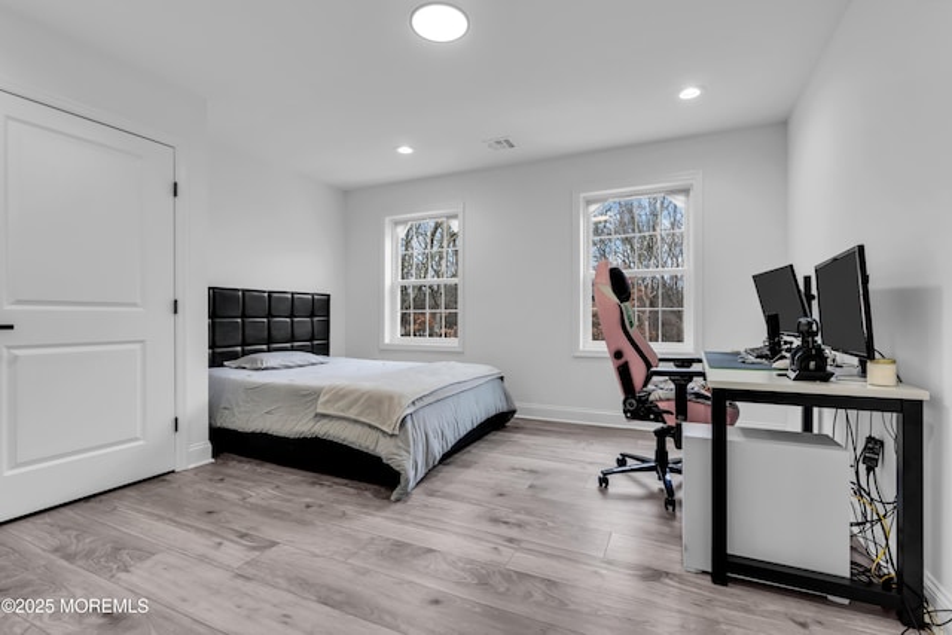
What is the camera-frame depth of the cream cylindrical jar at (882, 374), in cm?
151.1
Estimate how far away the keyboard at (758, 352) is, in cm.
250.4
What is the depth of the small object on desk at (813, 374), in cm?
162.8
